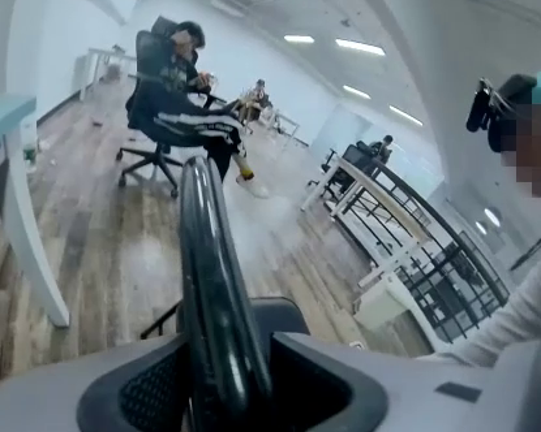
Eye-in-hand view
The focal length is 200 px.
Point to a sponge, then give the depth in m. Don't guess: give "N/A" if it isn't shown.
N/A
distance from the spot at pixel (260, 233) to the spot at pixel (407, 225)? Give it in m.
1.26 m
